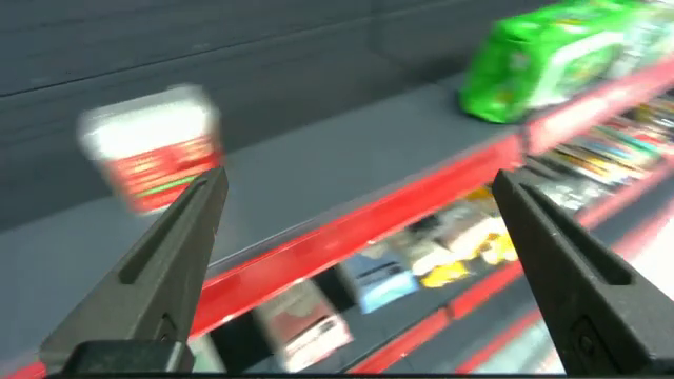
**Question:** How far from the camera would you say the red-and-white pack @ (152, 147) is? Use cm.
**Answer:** Roughly 28.3 centimeters.

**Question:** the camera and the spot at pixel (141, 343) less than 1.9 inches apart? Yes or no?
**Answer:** No.

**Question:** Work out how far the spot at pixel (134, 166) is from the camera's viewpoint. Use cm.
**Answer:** Roughly 28.4 centimeters.

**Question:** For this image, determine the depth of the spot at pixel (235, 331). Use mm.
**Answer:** Roughly 675 millimeters.

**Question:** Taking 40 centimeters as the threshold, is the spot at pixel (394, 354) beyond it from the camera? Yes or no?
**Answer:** Yes.

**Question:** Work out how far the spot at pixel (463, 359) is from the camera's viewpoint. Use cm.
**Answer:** Roughly 98.4 centimeters.

